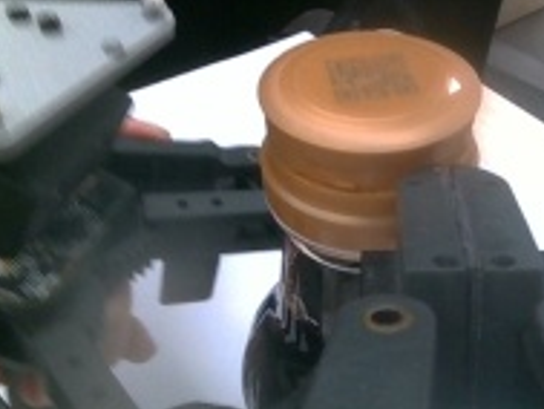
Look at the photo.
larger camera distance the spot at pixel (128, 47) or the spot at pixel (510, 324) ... the spot at pixel (128, 47)
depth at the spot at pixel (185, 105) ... 53.8 cm
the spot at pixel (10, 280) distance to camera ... 15.6 cm
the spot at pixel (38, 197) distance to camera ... 14.1 cm
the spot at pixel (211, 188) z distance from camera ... 20.1 cm
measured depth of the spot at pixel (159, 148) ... 19.5 cm
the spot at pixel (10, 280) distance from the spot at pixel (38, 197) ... 2.6 cm
